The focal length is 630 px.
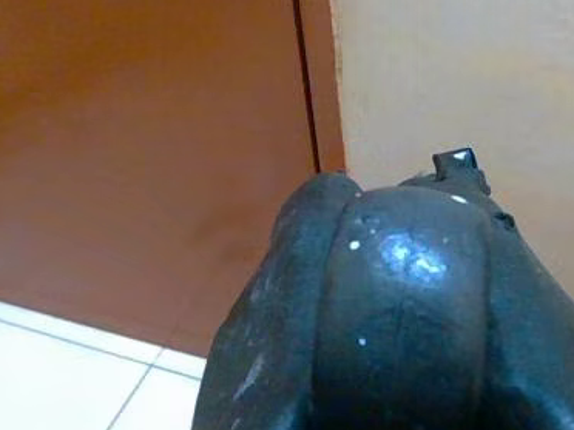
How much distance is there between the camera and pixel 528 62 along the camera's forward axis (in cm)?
48.8

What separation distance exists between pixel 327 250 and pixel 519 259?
2.2cm

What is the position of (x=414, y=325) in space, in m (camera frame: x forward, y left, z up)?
(0.057, -0.012, -0.010)

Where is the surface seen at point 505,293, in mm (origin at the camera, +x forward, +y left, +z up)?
(63, -22, -8)

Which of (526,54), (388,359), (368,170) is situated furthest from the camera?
(368,170)

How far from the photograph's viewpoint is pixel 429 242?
6.2 cm

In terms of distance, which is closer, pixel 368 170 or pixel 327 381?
pixel 327 381

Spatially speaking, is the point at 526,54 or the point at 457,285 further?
the point at 526,54

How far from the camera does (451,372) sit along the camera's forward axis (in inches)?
2.27

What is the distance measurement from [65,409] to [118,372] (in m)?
0.092

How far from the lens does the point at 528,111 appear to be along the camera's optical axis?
0.517m

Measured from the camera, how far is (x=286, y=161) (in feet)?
2.296

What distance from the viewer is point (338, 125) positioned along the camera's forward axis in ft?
2.070

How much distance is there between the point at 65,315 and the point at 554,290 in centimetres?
117.6

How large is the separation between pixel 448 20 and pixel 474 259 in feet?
1.576

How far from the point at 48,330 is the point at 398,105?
0.855 meters

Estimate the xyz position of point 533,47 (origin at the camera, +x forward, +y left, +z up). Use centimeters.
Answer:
(47.8, -19.9, 13.6)

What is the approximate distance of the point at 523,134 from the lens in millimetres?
534

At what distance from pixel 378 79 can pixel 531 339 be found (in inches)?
20.94

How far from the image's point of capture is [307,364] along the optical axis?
0.060 m

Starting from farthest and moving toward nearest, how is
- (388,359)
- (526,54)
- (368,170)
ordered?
(368,170) > (526,54) > (388,359)

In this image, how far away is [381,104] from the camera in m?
0.586
